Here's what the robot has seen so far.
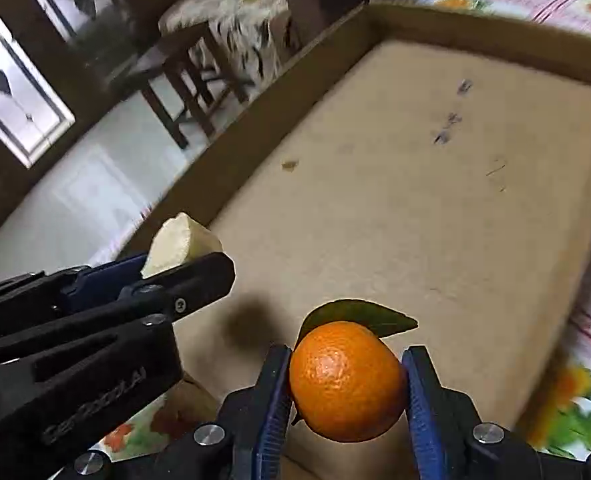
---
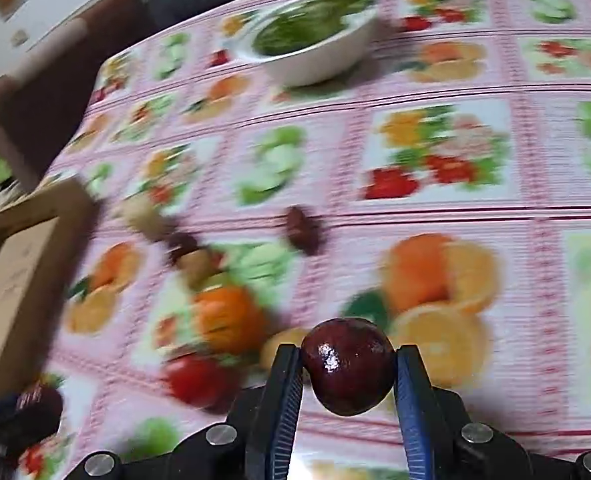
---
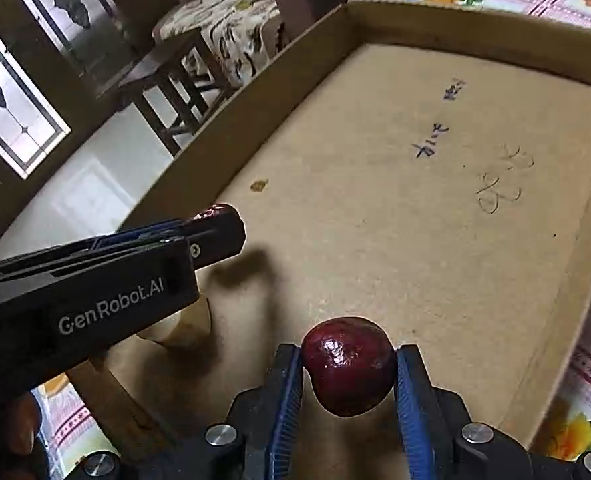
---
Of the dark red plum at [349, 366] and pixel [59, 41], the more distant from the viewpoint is pixel [59, 41].
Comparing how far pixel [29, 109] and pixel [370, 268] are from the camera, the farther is pixel [29, 109].
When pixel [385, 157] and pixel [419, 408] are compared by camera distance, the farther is pixel [385, 157].
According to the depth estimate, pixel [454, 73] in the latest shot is 9 inches from the camera.
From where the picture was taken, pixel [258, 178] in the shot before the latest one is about 12 inches away.
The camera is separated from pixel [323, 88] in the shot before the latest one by 14 inches.
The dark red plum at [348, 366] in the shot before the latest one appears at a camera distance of 4 inches.
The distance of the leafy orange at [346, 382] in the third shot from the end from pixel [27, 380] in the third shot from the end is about 3 inches.
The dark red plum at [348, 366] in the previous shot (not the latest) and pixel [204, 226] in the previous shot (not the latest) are 8 inches apart.
